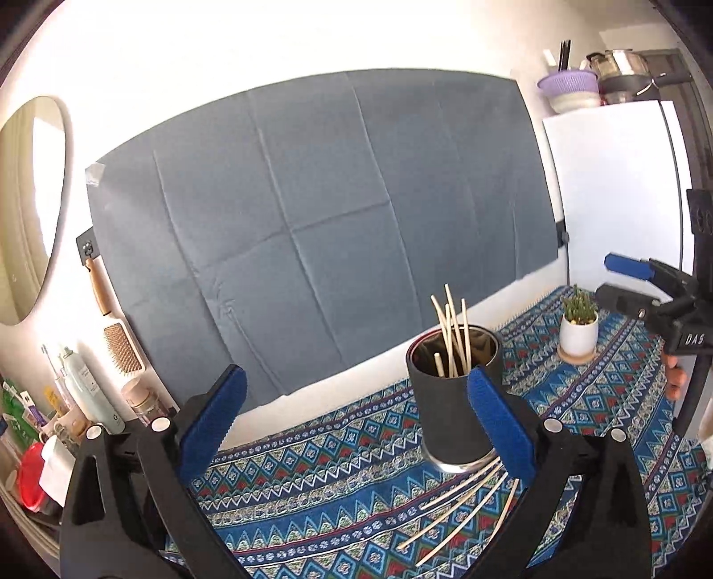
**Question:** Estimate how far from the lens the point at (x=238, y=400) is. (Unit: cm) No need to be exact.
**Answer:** 10 cm

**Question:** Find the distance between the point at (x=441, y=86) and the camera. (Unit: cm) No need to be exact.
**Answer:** 51 cm

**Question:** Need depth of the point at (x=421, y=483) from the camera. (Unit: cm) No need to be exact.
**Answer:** 28 cm

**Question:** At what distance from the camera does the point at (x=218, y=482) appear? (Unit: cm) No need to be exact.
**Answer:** 34 cm

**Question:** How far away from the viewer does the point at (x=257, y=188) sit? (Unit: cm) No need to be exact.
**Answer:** 45 cm

